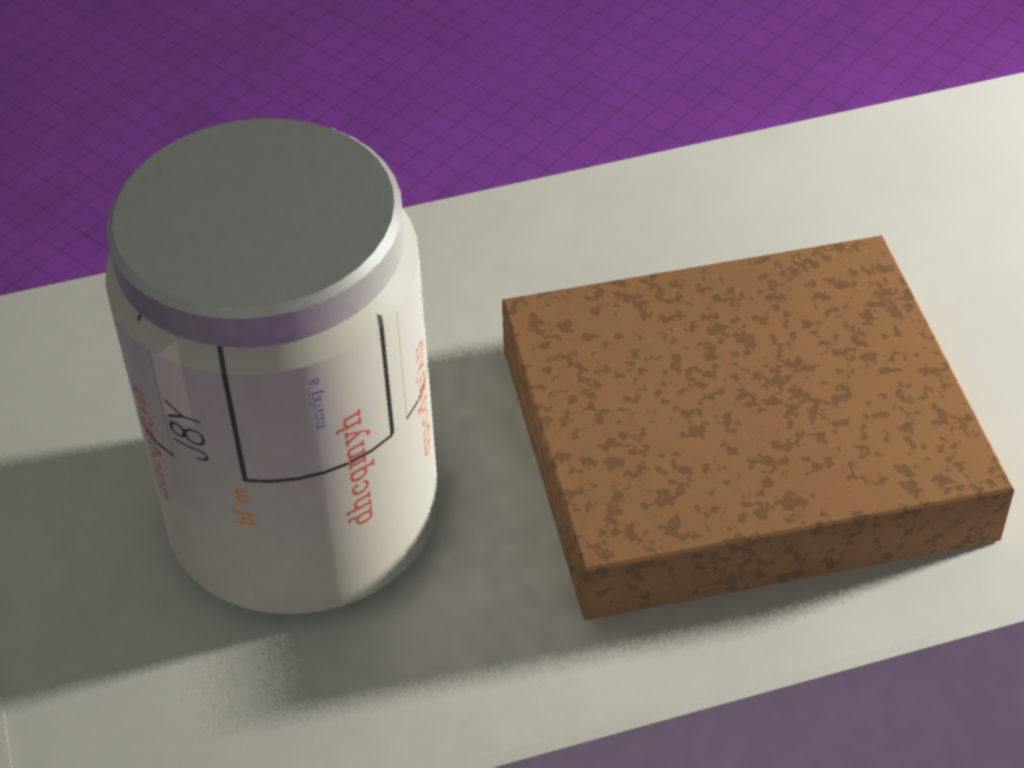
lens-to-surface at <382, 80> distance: 155 centimetres
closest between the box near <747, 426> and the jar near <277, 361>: The jar
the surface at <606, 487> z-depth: 59 centimetres
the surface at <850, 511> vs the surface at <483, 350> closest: The surface at <850, 511>
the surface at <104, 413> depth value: 66 centimetres
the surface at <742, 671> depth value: 58 centimetres
